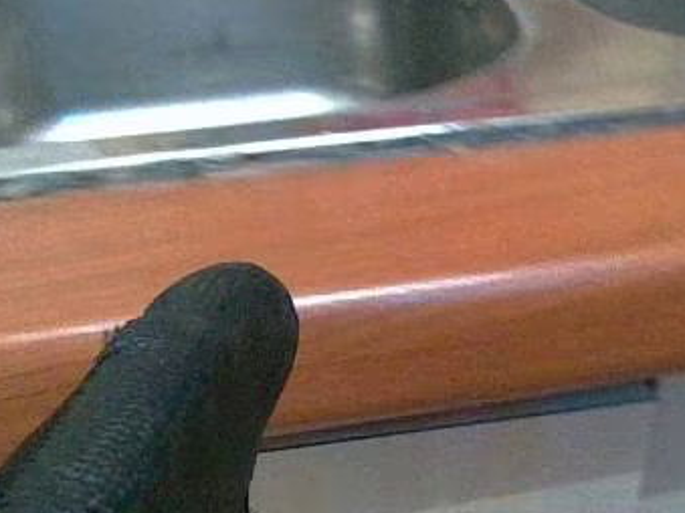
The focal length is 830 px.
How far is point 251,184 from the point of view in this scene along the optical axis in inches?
8.07

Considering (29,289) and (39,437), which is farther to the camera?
(29,289)

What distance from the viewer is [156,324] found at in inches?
3.30

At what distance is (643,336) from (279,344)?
0.108 metres

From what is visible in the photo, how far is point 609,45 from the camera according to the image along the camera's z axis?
0.280 m

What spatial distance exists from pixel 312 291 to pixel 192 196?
0.052 m

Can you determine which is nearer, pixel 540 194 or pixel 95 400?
pixel 95 400

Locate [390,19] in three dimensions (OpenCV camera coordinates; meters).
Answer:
(0.033, -0.160, 0.554)

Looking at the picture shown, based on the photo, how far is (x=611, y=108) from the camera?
8.96 inches

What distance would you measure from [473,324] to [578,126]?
0.265 ft

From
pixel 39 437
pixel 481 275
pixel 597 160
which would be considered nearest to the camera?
pixel 39 437

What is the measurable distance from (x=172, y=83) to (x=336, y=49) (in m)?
0.121

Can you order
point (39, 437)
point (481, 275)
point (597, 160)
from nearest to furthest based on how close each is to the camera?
1. point (39, 437)
2. point (481, 275)
3. point (597, 160)

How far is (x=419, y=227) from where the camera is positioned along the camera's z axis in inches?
6.98

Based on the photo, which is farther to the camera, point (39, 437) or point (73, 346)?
point (73, 346)

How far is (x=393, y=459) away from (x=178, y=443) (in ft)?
0.458

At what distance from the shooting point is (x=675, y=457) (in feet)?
0.747

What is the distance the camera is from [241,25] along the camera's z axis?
0.605m

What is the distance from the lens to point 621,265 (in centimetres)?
17.0

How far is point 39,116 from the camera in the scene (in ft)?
1.964

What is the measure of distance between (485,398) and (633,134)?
0.280ft

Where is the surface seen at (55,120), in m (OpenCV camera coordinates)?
(-0.198, -0.095, 0.602)

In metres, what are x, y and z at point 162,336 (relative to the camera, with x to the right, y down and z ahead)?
(-0.017, 0.008, 0.081)
